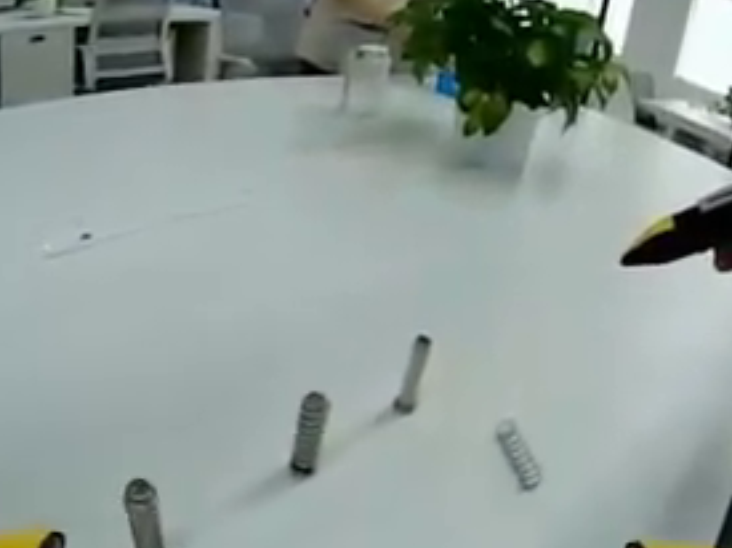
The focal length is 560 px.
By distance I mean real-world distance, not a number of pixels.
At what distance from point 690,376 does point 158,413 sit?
1.533ft

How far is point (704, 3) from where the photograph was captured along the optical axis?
439.9 centimetres

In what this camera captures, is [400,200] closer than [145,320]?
No

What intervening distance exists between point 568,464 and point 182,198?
1.617 ft

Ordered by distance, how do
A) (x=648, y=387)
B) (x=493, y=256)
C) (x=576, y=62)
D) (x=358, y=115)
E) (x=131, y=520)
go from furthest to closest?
(x=358, y=115) → (x=576, y=62) → (x=493, y=256) → (x=648, y=387) → (x=131, y=520)

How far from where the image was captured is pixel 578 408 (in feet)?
1.339

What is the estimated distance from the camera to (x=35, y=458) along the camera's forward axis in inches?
10.98

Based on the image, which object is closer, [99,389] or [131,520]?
[131,520]

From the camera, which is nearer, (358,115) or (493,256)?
(493,256)

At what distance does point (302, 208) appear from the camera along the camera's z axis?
0.650 meters

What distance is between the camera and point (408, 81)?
5.203ft

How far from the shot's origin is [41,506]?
252 millimetres

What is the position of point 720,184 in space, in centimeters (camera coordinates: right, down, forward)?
(96.8, -24.9, 130.6)

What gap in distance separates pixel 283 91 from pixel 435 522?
1.072m

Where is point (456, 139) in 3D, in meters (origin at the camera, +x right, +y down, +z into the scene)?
(0.177, -0.263, 1.067)

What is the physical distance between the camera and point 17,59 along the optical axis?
2.265m

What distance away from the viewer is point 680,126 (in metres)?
2.991

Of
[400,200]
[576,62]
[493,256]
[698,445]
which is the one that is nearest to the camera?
[698,445]

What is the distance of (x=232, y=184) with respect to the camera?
0.682 metres

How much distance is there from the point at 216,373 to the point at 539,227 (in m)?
0.503

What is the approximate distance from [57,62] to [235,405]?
110.28 inches

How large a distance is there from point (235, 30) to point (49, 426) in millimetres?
2387

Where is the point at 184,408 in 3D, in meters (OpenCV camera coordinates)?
(-0.117, 0.087, 0.344)
